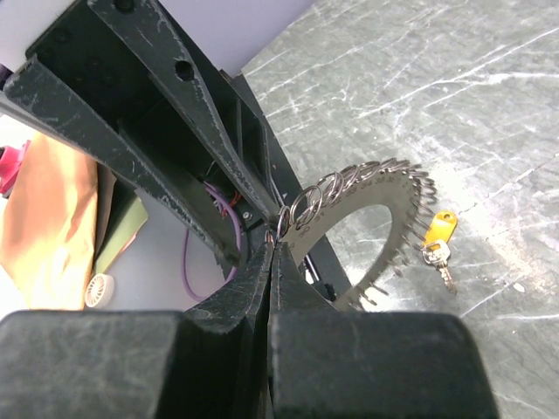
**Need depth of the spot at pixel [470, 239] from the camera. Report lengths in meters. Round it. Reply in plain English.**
It's roughly 0.33 metres from the lens.

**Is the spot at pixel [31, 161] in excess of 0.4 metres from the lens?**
Yes

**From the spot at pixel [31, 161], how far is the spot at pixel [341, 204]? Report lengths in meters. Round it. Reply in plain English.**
About 0.94 metres apart.

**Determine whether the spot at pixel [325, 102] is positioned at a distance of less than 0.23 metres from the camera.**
No

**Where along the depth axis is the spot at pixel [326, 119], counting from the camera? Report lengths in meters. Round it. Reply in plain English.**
0.50 metres, roughly.

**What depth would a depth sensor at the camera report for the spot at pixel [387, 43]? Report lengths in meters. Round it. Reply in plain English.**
About 0.50 metres from the camera.

